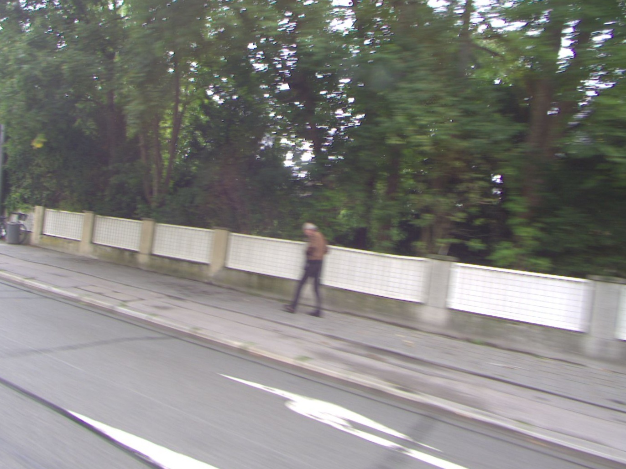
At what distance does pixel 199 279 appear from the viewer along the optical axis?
1209cm

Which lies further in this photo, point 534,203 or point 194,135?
point 194,135

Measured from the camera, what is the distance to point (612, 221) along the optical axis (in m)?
8.82

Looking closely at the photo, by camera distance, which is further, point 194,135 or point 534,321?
point 194,135

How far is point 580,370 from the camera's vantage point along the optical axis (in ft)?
25.6

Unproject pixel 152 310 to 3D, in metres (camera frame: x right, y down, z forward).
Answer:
(-3.01, 1.37, 8.11)

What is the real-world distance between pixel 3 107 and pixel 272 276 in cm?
729

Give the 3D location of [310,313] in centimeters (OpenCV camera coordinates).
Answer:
(-8, 161, 947)

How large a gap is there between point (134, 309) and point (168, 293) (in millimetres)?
1839

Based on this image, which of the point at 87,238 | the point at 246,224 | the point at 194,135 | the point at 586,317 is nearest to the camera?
the point at 586,317

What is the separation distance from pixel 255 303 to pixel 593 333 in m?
6.32

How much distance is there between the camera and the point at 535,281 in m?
8.89

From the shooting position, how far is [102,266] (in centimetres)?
1253

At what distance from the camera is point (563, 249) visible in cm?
868

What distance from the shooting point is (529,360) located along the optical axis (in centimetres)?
807

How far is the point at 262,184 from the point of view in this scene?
11.3 metres

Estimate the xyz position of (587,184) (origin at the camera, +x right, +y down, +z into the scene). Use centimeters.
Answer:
(508, -89, 899)

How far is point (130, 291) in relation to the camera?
31.3 ft

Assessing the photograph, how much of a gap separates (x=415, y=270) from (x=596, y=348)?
3326 millimetres

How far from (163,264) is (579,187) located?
33.2 feet

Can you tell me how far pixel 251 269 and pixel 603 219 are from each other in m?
7.50

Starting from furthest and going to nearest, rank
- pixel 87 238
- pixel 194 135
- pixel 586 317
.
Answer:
pixel 194 135 > pixel 87 238 > pixel 586 317

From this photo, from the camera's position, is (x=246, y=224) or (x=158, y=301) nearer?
(x=158, y=301)
